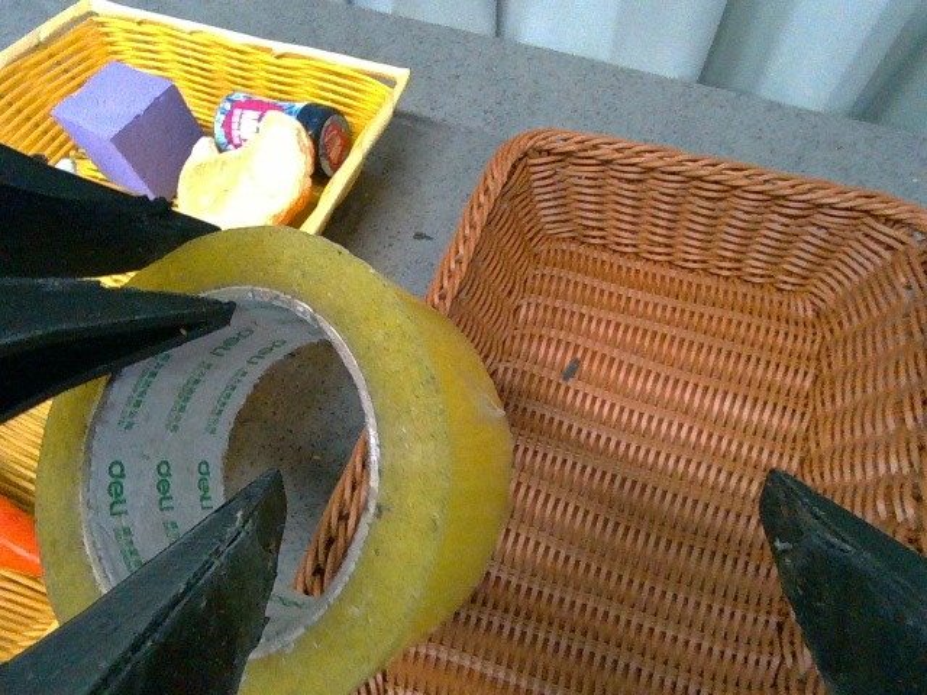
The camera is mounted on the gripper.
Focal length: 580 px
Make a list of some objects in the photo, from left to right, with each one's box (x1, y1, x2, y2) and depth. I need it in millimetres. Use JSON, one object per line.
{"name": "yellow plastic basket", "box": [0, 0, 410, 233], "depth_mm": 424}
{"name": "orange plastic object", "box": [0, 495, 42, 576], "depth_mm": 273}
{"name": "purple foam block", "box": [52, 62, 203, 198], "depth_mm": 363}
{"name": "yellow bread slice", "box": [177, 111, 314, 229], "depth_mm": 335}
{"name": "small printed can", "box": [214, 91, 352, 177], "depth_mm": 371}
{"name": "brown wicker basket", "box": [366, 132, 927, 694], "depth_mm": 330}

